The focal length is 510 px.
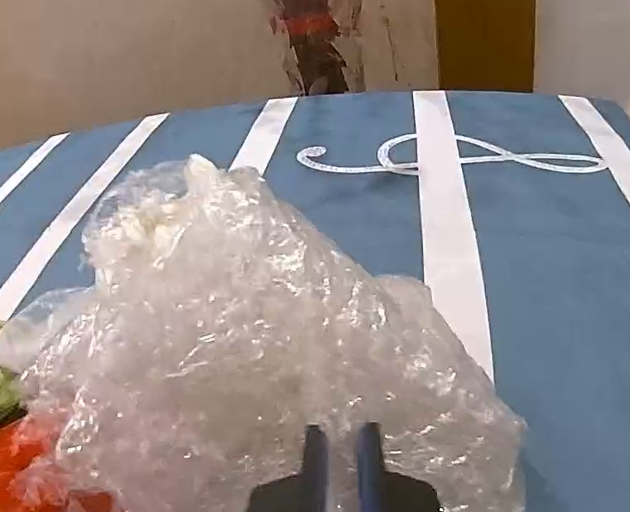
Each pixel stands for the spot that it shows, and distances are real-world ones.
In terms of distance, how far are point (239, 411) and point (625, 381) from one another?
0.154m

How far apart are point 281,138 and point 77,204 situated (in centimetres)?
16.5

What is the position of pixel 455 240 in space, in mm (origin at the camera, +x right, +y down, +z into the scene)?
(72, -9, 255)

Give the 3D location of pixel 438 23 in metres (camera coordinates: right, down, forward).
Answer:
(0.191, -0.378, 0.742)

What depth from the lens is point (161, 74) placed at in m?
0.879

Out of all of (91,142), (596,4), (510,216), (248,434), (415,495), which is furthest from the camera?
(596,4)

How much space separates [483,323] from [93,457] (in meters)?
0.164

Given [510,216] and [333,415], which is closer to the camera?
[333,415]

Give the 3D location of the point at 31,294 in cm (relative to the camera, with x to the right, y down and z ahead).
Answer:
(-17.5, 1.9, 27.7)

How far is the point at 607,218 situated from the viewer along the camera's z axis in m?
0.255

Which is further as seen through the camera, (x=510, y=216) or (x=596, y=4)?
(x=596, y=4)

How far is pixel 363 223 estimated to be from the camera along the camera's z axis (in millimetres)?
279

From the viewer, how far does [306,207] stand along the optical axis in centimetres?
29.8

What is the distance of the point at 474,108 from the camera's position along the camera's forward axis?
38.9 centimetres

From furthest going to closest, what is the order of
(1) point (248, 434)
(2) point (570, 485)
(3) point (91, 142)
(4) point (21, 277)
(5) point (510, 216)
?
(3) point (91, 142), (4) point (21, 277), (5) point (510, 216), (2) point (570, 485), (1) point (248, 434)

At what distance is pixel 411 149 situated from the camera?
13.47 inches

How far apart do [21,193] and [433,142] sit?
0.353 m

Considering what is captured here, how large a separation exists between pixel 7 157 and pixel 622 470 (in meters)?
0.620

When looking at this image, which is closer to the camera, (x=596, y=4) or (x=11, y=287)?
(x=11, y=287)

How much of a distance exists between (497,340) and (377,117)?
0.796 feet

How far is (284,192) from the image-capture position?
31.7 cm

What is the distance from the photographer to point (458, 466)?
11.9cm

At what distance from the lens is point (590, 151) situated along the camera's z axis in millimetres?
317
